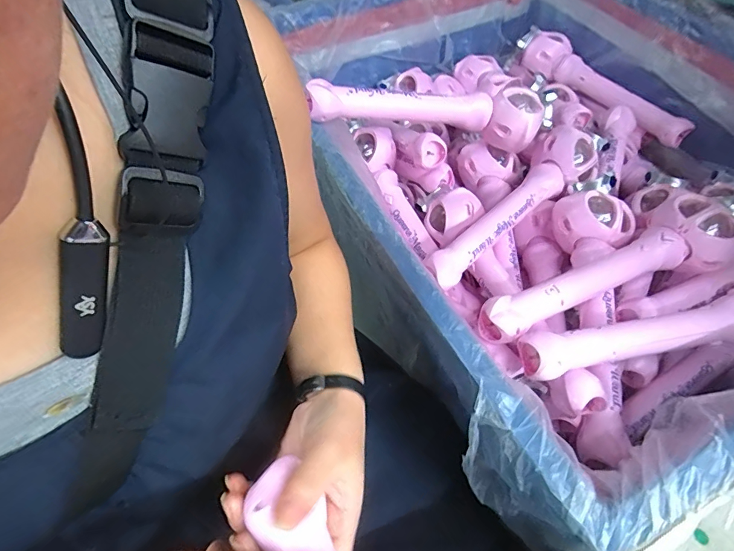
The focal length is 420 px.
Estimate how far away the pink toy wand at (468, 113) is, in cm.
55.4
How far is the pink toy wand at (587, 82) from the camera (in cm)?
74.0
